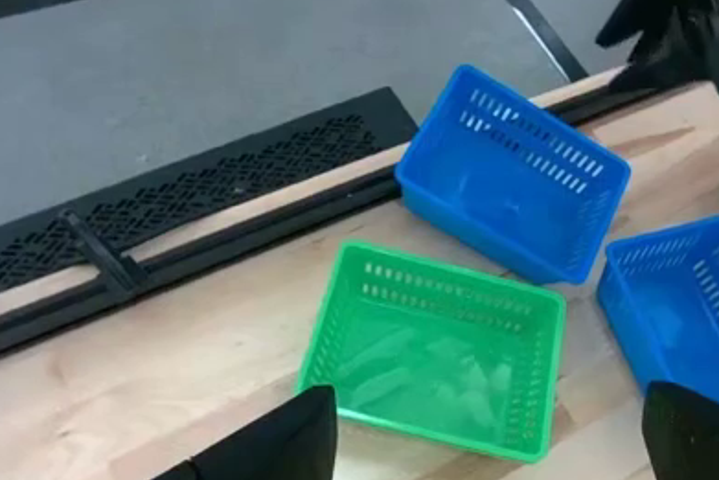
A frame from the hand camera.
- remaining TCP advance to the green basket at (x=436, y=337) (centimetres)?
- Roughly 30.9 cm.
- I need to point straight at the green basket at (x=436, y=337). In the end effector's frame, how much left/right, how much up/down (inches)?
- Go 0.4 in left and 4.5 in down.
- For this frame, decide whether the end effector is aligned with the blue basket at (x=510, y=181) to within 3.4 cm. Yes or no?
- no
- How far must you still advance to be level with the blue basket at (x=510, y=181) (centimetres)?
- About 41.0 cm, forward only.
